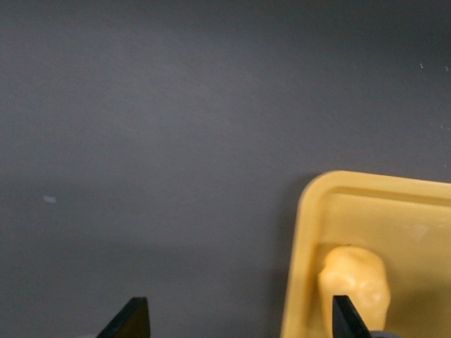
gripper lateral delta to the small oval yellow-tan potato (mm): right by 94
